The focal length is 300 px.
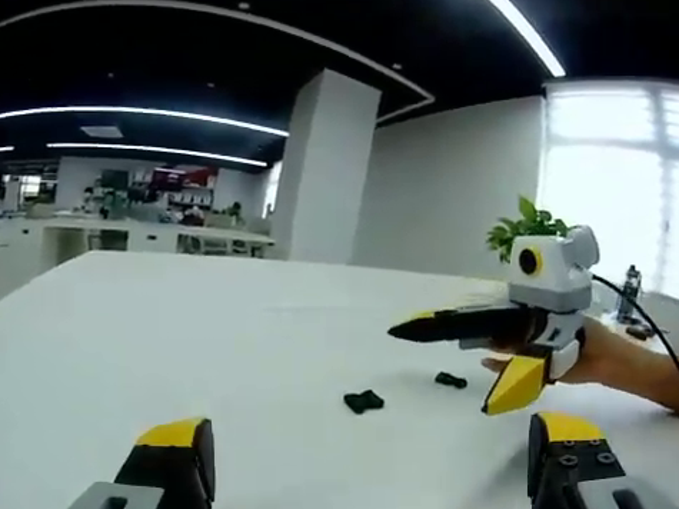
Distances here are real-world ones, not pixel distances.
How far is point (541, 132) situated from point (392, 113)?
6.253ft

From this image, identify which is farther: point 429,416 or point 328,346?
point 328,346

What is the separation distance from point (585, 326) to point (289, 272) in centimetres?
70.3

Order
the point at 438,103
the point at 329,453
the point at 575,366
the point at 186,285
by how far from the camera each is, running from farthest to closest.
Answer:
the point at 438,103 → the point at 186,285 → the point at 575,366 → the point at 329,453

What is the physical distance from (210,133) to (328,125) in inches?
103.42

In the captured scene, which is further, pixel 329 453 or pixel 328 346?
pixel 328 346

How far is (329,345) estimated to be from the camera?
0.332 m

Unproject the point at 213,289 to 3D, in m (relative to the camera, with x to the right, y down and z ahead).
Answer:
(-0.221, 0.058, 0.498)

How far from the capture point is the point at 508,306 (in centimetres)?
24.9

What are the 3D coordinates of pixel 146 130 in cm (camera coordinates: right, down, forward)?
(-338.0, -221.7, 418.7)

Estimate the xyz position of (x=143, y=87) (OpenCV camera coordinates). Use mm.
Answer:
(-2785, -2401, 3130)

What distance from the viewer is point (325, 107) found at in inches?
118.40

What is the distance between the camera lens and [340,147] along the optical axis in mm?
3198

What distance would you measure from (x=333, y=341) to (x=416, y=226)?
3.015 metres

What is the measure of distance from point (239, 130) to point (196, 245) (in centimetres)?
286.3

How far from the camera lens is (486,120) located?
8.436 ft

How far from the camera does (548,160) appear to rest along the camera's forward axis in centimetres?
212.3

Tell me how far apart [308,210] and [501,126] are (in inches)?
84.44

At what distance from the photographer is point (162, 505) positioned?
45 mm

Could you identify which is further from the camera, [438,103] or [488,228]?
[438,103]

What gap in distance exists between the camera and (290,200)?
3.189 metres

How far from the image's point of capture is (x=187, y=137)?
4562 mm

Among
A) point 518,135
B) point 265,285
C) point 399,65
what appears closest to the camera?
point 265,285
